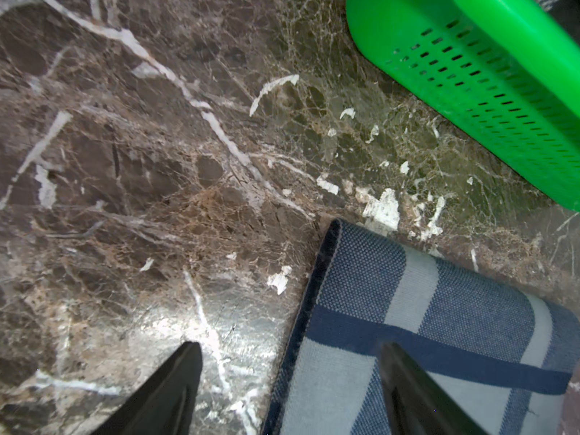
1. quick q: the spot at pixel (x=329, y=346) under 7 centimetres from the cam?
no
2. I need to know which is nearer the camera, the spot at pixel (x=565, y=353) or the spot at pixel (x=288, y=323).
the spot at pixel (x=288, y=323)
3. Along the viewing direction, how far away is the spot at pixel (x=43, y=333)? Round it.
around 13 centimetres
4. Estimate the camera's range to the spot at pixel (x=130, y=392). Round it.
around 14 centimetres
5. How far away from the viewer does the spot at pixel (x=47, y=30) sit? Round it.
around 12 centimetres
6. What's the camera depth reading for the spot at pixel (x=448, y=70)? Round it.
around 14 centimetres
